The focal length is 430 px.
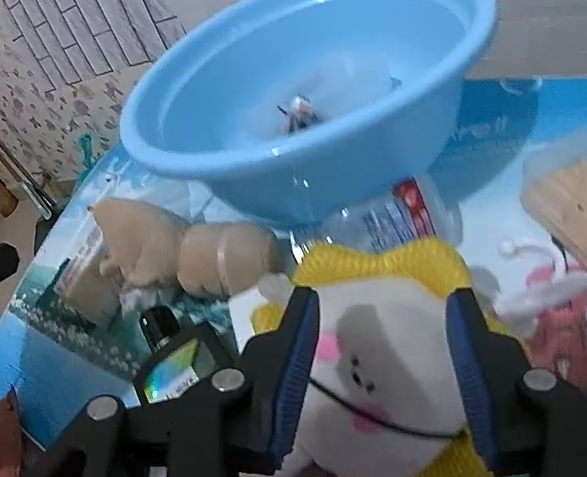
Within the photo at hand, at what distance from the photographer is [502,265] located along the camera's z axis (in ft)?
0.664

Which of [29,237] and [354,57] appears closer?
[354,57]

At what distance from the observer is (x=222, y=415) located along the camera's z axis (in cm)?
7.6

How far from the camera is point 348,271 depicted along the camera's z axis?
0.172m

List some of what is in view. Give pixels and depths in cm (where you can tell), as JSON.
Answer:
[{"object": "bottle", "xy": [394, 218], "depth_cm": 20.8}, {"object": "black box", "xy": [177, 365], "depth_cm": 21.5}, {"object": "snack packet", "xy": [303, 120]}]

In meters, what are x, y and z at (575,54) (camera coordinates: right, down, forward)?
(0.508, -0.334, 0.609)

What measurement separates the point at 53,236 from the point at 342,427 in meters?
0.389

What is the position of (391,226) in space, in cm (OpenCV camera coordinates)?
(4.8, -0.6, 20.9)

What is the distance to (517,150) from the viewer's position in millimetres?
244

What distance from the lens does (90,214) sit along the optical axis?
40.2 centimetres

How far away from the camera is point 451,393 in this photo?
0.439 ft

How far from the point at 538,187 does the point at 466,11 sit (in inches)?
4.66

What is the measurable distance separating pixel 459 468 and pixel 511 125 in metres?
0.225

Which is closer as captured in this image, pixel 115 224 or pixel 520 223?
pixel 520 223

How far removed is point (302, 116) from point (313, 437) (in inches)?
7.23

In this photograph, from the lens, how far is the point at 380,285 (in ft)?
0.516

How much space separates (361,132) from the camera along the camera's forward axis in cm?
16.5

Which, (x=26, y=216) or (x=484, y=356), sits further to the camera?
(x=26, y=216)
